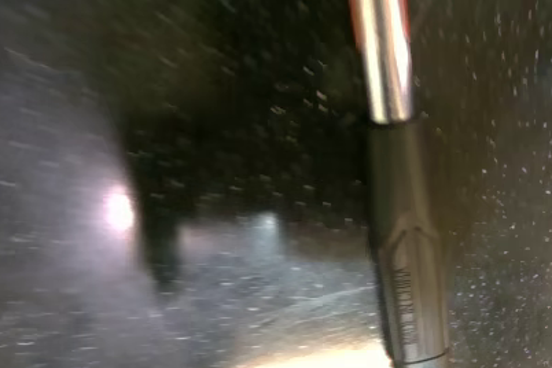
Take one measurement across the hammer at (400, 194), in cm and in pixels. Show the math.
True span ≈ 1.6 cm
Edge pixels: (369, 199), (428, 191)
Span in the image = √((428 - 369)² + (199 - 191)²) = 60 px
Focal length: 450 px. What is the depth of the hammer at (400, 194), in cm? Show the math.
Depth = focal length · true span / span in the image = 450 · 1.6 / 60 = 12.0 cm
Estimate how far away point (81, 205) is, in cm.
11.7
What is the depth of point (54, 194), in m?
0.12
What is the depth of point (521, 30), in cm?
11.7
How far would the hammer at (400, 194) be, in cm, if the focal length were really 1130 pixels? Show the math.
Depth = focal length · true span / span in the image = 1130 · 1.6 / 60 = 30.1 cm
